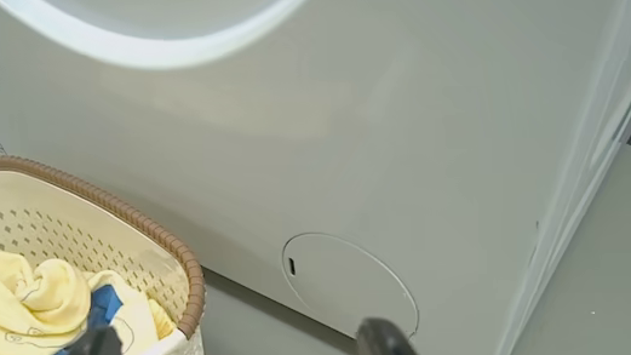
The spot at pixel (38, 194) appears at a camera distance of 18 in.
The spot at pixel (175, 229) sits 20 in from the camera.
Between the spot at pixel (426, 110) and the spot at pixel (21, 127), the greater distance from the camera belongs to the spot at pixel (21, 127).
